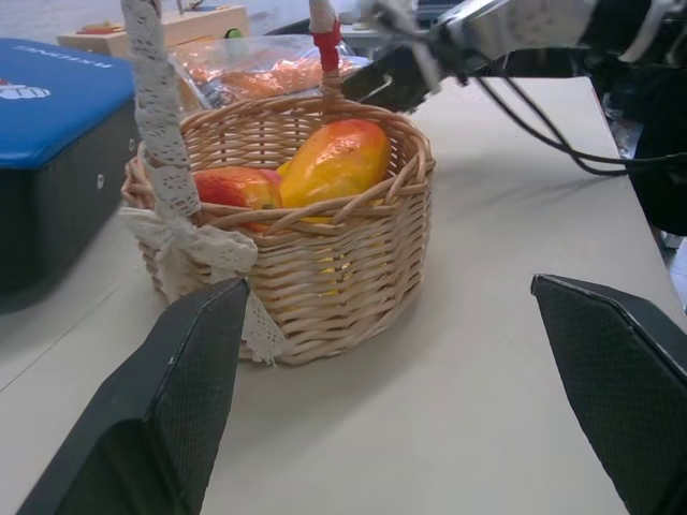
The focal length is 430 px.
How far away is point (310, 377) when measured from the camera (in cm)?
24.8

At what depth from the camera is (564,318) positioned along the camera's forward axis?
8.8cm

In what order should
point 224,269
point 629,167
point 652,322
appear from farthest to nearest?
1. point 629,167
2. point 224,269
3. point 652,322

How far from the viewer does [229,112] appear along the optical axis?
0.328 metres

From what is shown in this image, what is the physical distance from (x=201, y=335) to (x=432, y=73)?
364 mm

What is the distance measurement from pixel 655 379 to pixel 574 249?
0.310 meters

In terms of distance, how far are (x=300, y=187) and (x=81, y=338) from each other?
0.180 m

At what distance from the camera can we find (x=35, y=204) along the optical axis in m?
0.285

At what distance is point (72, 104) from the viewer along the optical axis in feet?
1.126

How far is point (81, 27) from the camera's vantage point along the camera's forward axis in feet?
2.339

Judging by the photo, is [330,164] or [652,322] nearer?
[652,322]

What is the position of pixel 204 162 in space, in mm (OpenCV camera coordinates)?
(-106, -75, 324)

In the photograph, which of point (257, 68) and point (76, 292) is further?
point (257, 68)

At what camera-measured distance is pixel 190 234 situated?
18.8 centimetres

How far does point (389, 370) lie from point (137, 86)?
0.626 ft

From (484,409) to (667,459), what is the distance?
17.3 cm

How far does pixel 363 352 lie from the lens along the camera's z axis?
26.1cm

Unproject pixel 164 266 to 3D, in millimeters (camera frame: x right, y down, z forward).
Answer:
(-84, 3, 200)

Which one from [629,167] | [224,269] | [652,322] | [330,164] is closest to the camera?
[652,322]

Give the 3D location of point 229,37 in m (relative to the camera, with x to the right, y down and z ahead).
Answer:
(-0.207, -0.407, 0.765)

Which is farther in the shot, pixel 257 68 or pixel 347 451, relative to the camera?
pixel 257 68

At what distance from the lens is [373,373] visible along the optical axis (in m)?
0.247

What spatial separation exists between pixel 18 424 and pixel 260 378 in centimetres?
13.5
